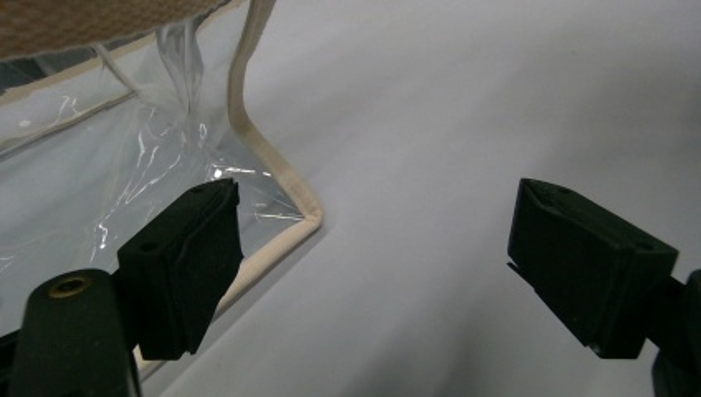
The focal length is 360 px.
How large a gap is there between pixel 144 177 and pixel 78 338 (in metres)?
0.201

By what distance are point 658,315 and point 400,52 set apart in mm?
298

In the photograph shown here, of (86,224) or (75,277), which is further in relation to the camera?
(86,224)

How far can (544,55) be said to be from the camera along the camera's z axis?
11.62 inches

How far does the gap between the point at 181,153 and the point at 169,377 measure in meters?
0.153

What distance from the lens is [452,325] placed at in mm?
146

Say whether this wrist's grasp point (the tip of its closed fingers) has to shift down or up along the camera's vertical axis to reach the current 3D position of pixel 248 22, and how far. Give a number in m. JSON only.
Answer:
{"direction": "up", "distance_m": 0.071}

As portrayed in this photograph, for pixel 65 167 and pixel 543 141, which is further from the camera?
pixel 65 167

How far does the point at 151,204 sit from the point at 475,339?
0.190 metres

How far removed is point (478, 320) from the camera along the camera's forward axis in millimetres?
146

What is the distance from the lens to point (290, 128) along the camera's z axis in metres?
0.255

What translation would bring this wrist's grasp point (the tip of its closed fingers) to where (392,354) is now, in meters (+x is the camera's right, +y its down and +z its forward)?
(0.007, 0.059, 0.028)

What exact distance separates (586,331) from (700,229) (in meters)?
0.145

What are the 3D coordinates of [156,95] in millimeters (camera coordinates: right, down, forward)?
(-168, -90, 308)

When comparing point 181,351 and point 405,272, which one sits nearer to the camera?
point 181,351

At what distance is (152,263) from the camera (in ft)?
0.218

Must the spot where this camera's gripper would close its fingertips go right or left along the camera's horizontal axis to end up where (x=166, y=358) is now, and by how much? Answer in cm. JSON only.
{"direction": "left", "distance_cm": 4.7}

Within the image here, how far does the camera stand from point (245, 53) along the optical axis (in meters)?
0.152

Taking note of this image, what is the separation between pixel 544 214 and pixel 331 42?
1.039ft

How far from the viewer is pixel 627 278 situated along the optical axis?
0.068 m

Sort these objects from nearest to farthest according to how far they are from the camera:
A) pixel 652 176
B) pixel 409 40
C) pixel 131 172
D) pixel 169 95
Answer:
1. pixel 652 176
2. pixel 131 172
3. pixel 169 95
4. pixel 409 40

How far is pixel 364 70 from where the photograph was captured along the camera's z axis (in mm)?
306

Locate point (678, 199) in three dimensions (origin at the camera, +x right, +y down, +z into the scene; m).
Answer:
(0.166, 0.000, 0.180)

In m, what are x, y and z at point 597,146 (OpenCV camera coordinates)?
(0.148, -0.031, 0.213)

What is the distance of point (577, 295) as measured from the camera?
0.256ft

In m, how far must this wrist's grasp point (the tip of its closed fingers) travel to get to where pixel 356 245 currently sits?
0.070

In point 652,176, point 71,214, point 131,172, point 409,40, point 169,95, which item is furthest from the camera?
point 409,40
